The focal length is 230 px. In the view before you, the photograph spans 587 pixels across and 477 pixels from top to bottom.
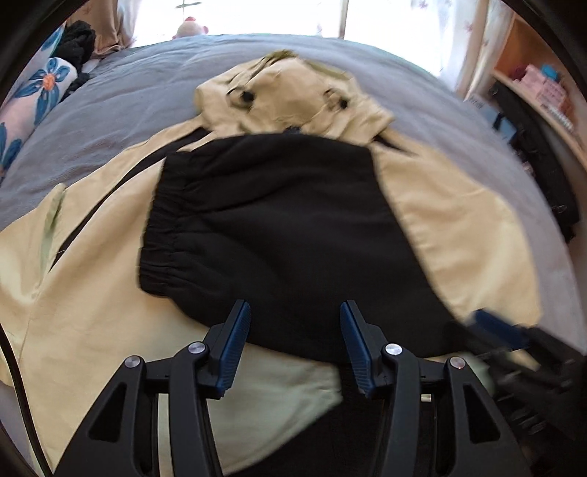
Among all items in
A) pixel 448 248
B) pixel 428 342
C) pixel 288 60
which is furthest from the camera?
pixel 288 60

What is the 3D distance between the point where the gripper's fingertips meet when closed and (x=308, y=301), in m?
0.011

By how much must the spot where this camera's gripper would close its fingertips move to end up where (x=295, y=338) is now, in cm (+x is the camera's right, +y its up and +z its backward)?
(0.2, -1.6, 0.8)

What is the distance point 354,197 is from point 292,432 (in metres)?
0.172

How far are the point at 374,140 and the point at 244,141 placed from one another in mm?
152

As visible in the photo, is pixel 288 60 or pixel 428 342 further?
pixel 288 60

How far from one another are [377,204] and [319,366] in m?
0.133

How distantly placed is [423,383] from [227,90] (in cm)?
30.9

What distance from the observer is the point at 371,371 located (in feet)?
0.226

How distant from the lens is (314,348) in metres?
0.121

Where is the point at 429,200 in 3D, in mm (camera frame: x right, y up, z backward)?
(141, 50, -198)

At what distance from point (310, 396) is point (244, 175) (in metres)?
0.158

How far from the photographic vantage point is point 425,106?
359 millimetres

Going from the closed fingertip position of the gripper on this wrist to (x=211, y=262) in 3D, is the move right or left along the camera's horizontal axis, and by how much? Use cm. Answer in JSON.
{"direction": "left", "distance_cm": 5.0}

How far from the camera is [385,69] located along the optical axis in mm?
454

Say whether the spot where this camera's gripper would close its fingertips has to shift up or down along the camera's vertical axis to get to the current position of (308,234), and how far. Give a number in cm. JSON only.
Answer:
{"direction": "up", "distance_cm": 4.4}

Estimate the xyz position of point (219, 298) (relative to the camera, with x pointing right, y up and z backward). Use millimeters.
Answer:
(-43, -29, -127)

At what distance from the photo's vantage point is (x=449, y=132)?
1.055 ft

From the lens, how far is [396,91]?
36.6cm

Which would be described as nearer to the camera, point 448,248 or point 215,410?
point 215,410

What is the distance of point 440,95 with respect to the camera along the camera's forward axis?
1.481 ft

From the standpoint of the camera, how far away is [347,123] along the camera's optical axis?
0.222 m

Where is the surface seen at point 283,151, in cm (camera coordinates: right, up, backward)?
(-0.7, 8.2, -17.7)

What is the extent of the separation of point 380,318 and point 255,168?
0.143 metres

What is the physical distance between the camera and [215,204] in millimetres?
154

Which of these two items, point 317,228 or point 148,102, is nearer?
point 317,228

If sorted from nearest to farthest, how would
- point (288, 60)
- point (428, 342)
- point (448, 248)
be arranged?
point (428, 342) < point (448, 248) < point (288, 60)
